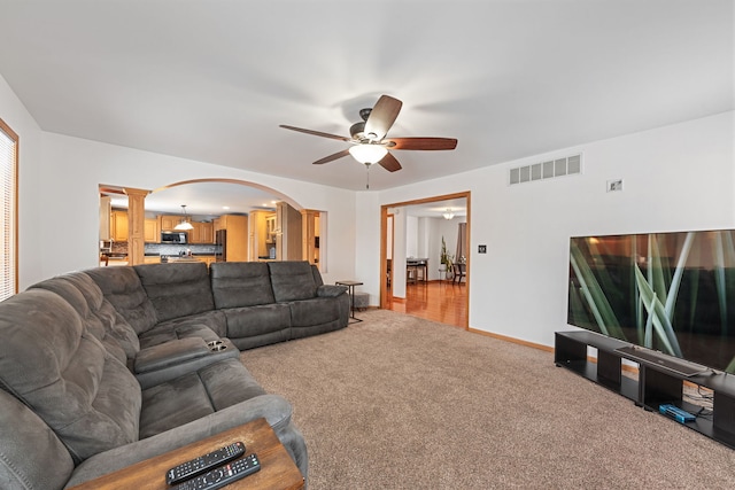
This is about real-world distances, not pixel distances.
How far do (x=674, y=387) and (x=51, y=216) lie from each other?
5951mm

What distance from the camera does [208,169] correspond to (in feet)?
13.9

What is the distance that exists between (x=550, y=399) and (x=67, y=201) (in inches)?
202

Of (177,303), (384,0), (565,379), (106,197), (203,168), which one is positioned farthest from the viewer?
(106,197)

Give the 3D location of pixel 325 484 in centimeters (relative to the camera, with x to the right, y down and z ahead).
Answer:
(-22, 123, 154)

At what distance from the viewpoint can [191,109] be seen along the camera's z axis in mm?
2598

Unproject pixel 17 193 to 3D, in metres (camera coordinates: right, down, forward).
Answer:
(-2.85, -0.42, 2.45)

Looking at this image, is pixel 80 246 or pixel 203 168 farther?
pixel 203 168

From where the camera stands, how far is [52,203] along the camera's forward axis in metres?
3.20

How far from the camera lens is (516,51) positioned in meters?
1.78

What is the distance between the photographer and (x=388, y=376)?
281cm

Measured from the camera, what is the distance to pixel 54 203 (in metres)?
3.21

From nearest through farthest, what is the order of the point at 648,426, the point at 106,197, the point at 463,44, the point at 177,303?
the point at 463,44
the point at 648,426
the point at 177,303
the point at 106,197

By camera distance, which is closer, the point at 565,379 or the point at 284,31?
the point at 284,31

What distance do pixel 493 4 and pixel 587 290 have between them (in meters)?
2.64

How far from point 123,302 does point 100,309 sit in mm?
890

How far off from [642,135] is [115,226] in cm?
1084

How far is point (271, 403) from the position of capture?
1.23 metres

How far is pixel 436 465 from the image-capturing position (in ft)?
5.52

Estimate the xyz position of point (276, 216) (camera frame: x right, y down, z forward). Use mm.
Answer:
(-2457, -773, 8094)

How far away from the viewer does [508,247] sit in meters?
4.04

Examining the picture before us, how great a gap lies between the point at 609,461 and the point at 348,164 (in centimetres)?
379

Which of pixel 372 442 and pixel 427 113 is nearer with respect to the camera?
pixel 372 442
